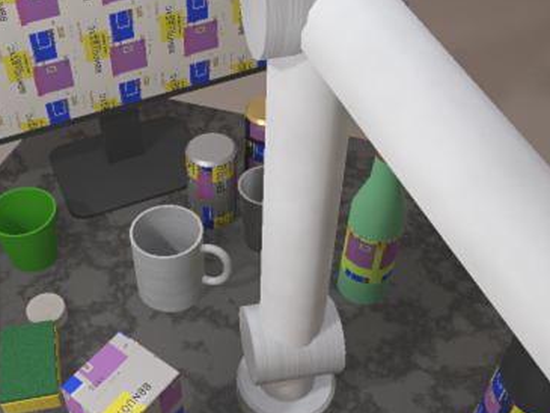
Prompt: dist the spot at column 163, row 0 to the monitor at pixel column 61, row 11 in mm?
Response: Somewhere around 134 mm.

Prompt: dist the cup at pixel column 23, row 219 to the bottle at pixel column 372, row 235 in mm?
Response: Somewhere around 458 mm.

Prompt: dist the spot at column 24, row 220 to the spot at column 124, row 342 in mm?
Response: Somewhere around 398 mm.

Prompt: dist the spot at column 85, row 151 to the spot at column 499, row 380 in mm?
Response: Somewhere around 677 mm.

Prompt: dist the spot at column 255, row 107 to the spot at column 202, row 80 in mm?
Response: Somewhere around 100 mm.

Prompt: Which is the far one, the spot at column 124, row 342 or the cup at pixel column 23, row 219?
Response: It would be the cup at pixel column 23, row 219.

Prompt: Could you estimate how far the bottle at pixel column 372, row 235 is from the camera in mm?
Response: Its depth is about 790 mm.

